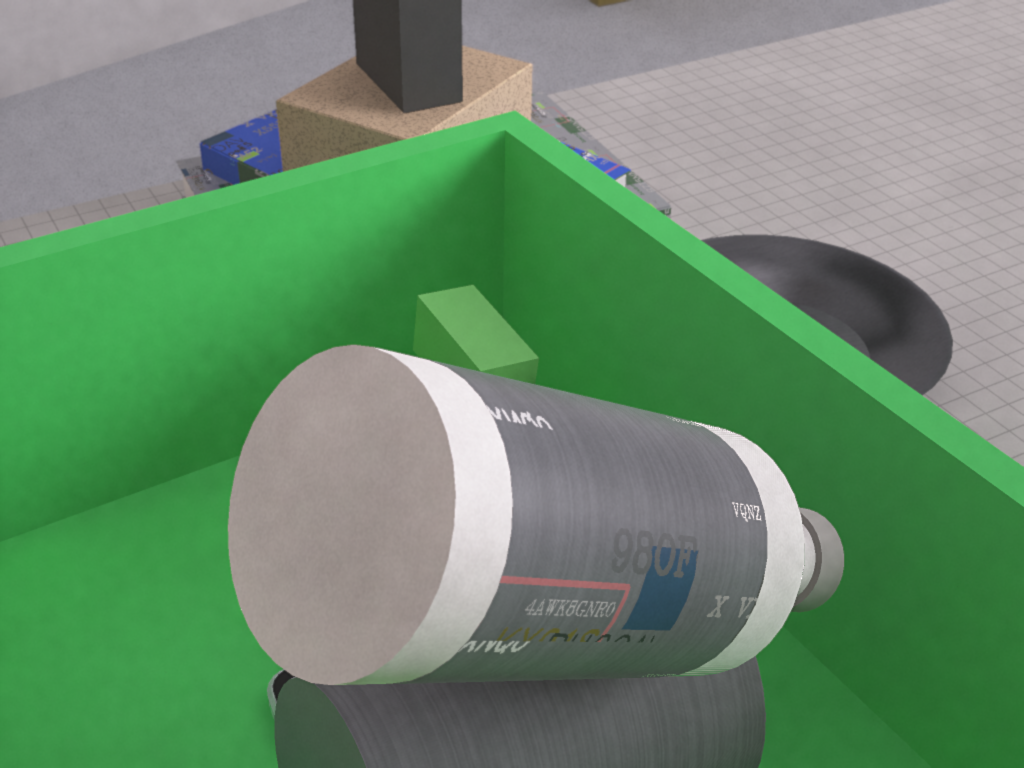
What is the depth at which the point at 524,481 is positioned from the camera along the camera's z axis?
0.244 meters

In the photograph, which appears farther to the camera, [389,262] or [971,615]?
[389,262]

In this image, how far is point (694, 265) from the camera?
0.459 meters

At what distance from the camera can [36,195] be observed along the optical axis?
260.9 cm

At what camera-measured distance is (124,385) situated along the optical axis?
1.658ft

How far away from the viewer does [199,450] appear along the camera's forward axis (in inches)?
21.34

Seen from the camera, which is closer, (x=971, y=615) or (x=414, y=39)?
(x=971, y=615)

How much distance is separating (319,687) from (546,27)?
3153mm

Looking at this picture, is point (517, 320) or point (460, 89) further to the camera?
point (460, 89)

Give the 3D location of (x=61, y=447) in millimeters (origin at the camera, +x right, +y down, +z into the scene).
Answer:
(-172, 24, 504)

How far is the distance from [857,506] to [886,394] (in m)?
0.042

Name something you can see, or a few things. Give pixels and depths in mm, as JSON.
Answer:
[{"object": "block", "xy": [470, 335], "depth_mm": 469}]

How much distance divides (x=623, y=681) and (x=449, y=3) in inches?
14.71

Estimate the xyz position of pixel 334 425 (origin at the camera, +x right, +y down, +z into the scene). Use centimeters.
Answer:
(-3.4, 0.8, 25.3)

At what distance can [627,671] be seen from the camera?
29.6 centimetres

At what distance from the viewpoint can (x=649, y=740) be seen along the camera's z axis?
0.348 m

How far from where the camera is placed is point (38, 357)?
47.9 centimetres

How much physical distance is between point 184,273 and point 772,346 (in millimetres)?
219
